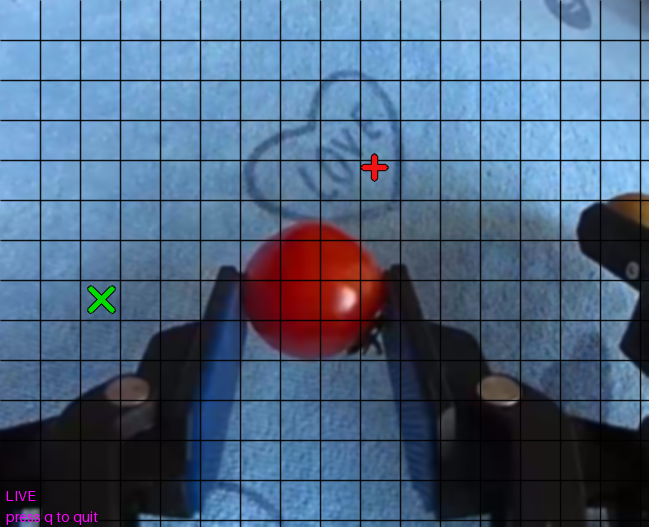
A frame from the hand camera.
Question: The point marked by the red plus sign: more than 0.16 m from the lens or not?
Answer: Yes

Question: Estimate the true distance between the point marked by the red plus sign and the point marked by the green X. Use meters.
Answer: 0.112 m

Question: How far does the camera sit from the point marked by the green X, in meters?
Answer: 0.163 m

